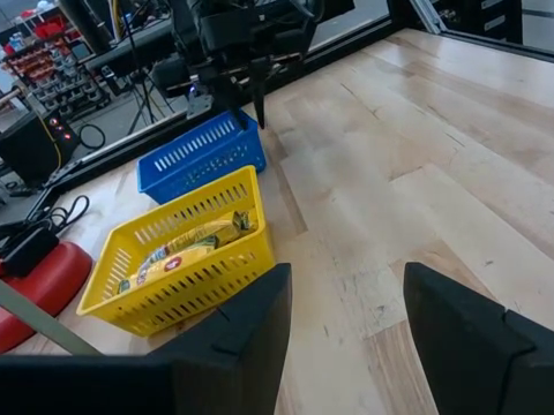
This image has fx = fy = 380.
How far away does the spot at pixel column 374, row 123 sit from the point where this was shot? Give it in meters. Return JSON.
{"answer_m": 0.443}
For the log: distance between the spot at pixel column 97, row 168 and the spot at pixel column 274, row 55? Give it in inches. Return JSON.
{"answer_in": 17.8}
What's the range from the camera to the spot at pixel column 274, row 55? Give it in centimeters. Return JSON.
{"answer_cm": 45.9}
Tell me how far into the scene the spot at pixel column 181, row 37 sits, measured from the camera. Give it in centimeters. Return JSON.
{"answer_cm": 46.8}
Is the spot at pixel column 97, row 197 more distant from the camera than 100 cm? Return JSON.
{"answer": false}
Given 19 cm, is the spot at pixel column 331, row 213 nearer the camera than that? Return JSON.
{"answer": false}
